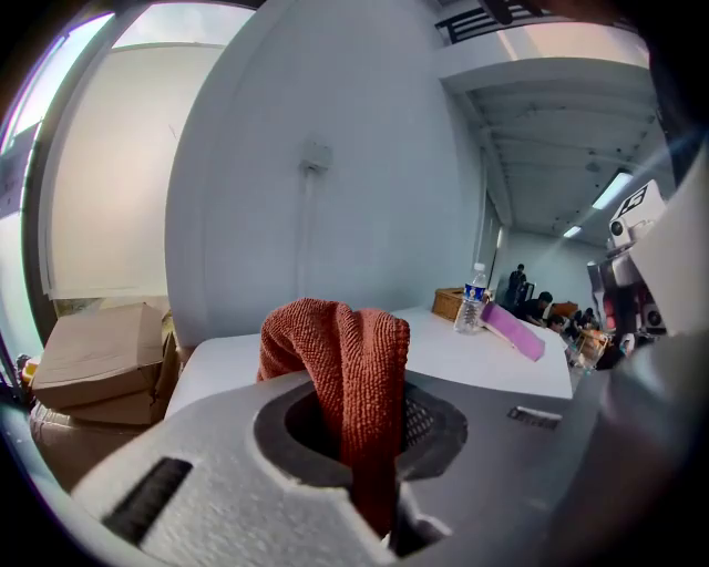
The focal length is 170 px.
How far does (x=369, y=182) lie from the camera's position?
0.563 metres

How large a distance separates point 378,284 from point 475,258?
57.51 inches

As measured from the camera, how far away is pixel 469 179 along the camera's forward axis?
1.165 meters

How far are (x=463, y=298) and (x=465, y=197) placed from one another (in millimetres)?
1184

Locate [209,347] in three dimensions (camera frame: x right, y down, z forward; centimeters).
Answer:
(-31.0, 13.8, 27.5)

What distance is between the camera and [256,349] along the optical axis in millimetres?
310

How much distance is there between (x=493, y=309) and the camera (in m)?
0.465

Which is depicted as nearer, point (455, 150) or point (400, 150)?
point (400, 150)

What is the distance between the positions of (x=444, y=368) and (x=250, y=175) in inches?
25.50

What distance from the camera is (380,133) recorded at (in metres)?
0.532

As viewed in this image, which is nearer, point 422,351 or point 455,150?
point 422,351

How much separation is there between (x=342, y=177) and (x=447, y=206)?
31.39 inches

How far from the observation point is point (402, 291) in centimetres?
81.5

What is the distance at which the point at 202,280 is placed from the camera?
318 millimetres

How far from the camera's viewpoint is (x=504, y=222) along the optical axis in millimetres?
3101

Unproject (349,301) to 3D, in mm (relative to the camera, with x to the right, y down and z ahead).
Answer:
(-24, 73, 631)

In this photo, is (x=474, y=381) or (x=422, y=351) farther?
(x=422, y=351)

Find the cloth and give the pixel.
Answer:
(345, 367)
